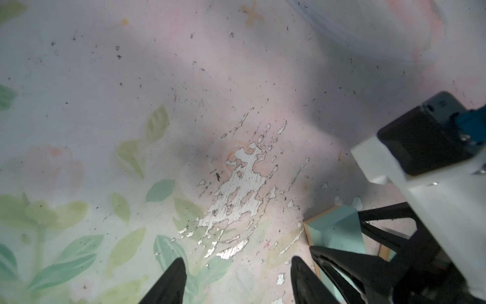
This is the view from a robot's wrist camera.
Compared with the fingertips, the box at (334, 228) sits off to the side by 3.7 in to the right.
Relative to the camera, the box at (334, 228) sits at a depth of 6.5 in.
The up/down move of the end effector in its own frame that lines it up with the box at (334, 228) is 1.6 in down.
